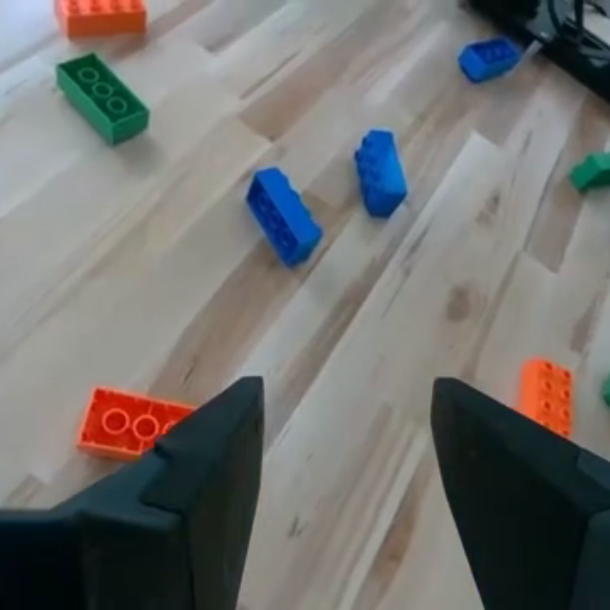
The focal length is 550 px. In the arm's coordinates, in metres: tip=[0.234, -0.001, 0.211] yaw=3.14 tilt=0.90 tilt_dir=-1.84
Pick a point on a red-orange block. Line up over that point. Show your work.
Red-orange block: pixel (127, 421)
Spot straight below the gripper: (196, 538)
Error right in the image ≈ -0.044 m
Error up in the image ≈ 0.055 m
Image right, in the arm's axes = (cos(yaw), sin(yaw)) = (cos(3.14), sin(3.14)) = (-1.000, 0.002)
Image up, in the arm's axes = (-sin(yaw), cos(yaw)) = (-0.002, -1.000)
Move = error right × image right + error up × image up = -0.044 × (-1.000, 0.002) + 0.055 × (-0.002, -1.000) = (0.044, -0.055) m
New position = tip + move = (0.234, -0.001) + (0.044, -0.055) = (0.278, -0.056) m
Length of the move = √(0.044² + (-0.055)²) = 0.070 m
Lined up before moving (within 0.02 m)? 0.070 ≥ 0.02, so no
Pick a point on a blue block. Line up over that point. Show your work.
Blue block: pixel (293, 234)
Spot straight below the gripper: (196, 538)
Error right in the image ≈ 0.045 m
Error up in the image ≈ 0.191 m
Image right, in the arm's axes = (cos(yaw), sin(yaw)) = (cos(3.14), sin(3.14)) = (-1.000, 0.002)
Image up, in the arm's axes = (-sin(yaw), cos(yaw)) = (-0.002, -1.000)
Move = error right × image right + error up × image up = 0.045 × (-1.000, 0.002) + 0.191 × (-0.002, -1.000) = (-0.045, -0.191) m
New position = tip + move = (0.234, -0.001) + (-0.045, -0.191) = (0.189, -0.192) m
Length of the move = √((-0.045)² + (-0.191)²) = 0.196 m
Lined up before moving (within 0.02 m)? 0.196 ≥ 0.02, so no
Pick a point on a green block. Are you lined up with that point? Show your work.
Green block: pixel (102, 99)
Spot straight below the gripper: (196, 538)
Error right in the image ≈ -0.096 m
Error up in the image ≈ 0.283 m
Image right, in the arm's axes = (cos(yaw), sin(yaw)) = (cos(3.14), sin(3.14)) = (-1.000, 0.002)
Image up, in the arm's axes = (-sin(yaw), cos(yaw)) = (-0.002, -1.000)
Move = error right × image right + error up × image up = -0.096 × (-1.000, 0.002) + 0.283 × (-0.002, -1.000) = (0.095, -0.283) m
New position = tip + move = (0.234, -0.001) + (0.095, -0.283) = (0.329, -0.284) m
Length of the move = √(0.095² + (-0.283)²) = 0.299 m
Lined up (within 0.02 m)? 0.299 ≥ 0.02, so no
